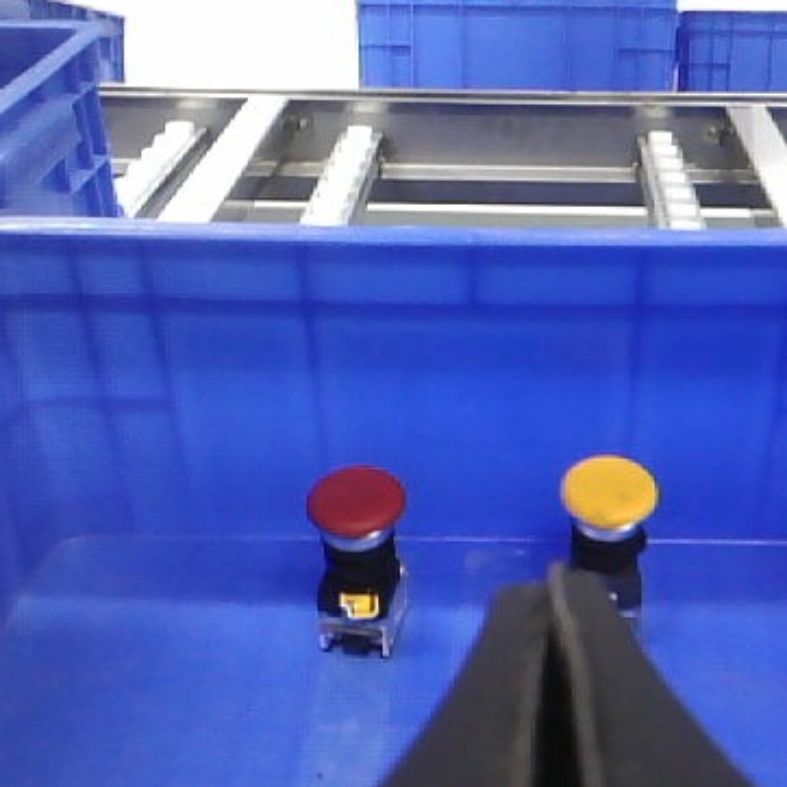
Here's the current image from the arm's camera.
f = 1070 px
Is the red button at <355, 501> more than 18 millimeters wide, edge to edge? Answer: Yes
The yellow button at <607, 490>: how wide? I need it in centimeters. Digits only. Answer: 3.8
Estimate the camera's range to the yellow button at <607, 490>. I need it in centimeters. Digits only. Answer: 42.8
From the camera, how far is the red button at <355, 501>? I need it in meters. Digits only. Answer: 0.423
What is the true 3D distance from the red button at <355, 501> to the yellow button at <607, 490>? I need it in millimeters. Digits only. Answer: 100
